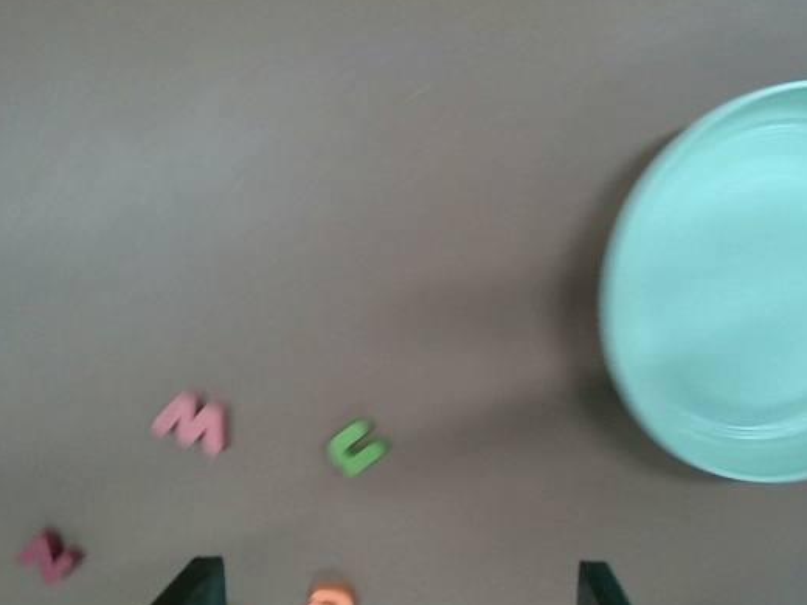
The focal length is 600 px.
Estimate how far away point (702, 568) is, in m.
0.356
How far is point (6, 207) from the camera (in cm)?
28.5
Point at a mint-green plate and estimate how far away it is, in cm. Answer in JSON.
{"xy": [772, 280], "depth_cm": 31.6}
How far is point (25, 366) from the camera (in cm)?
30.1
